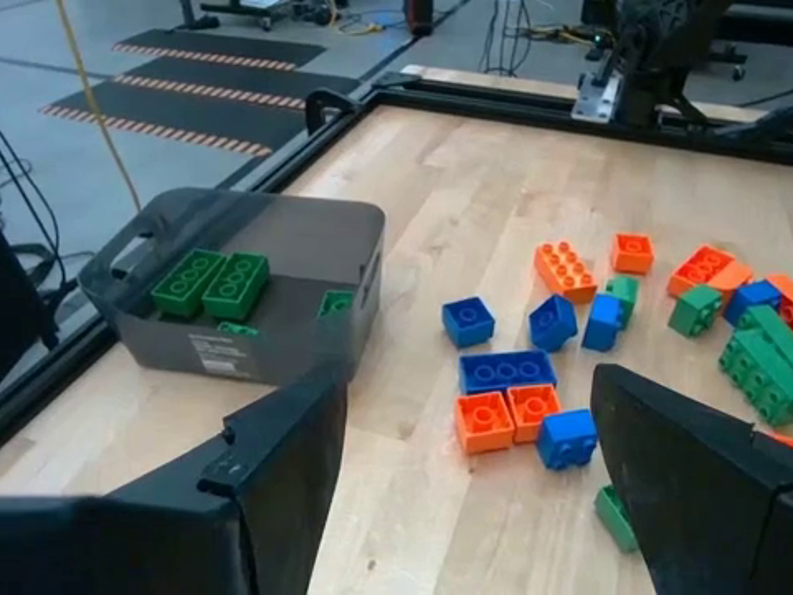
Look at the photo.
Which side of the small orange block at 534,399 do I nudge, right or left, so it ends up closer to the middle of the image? right
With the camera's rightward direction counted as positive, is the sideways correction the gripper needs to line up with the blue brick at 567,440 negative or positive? positive
